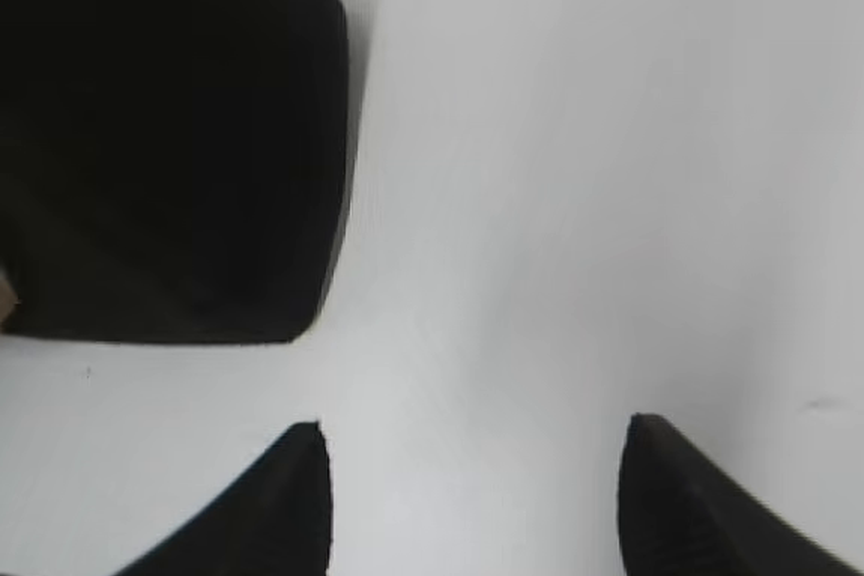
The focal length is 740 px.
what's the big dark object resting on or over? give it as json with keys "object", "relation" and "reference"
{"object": "big dark object", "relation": "on or over", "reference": "pale surface"}
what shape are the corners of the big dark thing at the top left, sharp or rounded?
the corner that's in view is rounded off.
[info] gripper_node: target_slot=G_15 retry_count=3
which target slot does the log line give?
the target slot is G_15.
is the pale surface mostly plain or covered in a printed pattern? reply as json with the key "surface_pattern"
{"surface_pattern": "mostly plain"}
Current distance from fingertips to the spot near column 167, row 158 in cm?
It's 14.7 cm.
